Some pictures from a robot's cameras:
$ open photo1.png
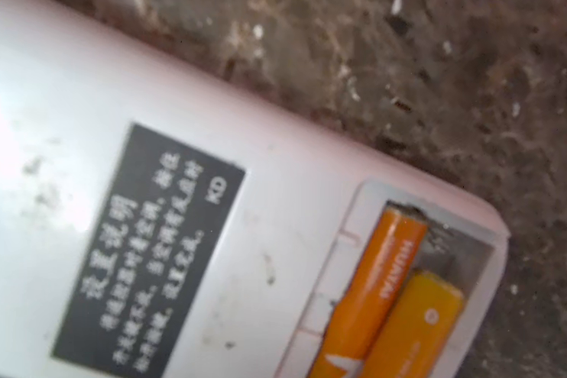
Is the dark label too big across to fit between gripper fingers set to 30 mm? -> no
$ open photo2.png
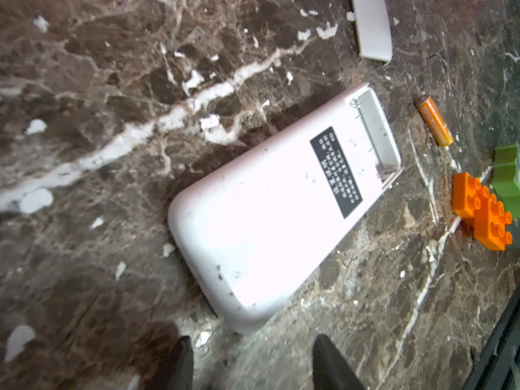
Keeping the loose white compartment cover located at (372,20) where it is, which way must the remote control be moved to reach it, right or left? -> right
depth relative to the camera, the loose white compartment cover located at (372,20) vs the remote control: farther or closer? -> farther
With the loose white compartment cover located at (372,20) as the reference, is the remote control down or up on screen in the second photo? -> down
